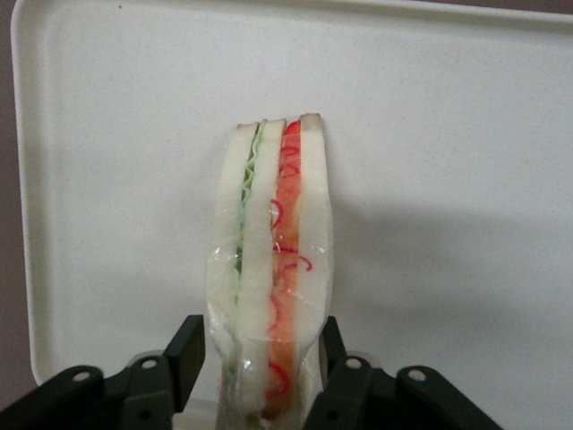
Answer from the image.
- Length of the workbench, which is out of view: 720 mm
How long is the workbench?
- The workbench is 720 mm long.
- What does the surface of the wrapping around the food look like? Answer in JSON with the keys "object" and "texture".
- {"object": "wrapping", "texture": "clear, shiny and wrinkled"}
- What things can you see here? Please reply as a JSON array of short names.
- ["wrapped sandwich", "tray", "black gripper fingers"]
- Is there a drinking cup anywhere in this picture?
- No, there isn't.
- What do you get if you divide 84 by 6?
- Dividing 84 by 6 gives 14.
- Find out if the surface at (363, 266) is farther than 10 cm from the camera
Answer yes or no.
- yes
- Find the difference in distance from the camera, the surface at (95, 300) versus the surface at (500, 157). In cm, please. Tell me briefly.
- Something like 4 cm.
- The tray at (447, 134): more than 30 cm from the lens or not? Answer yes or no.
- no
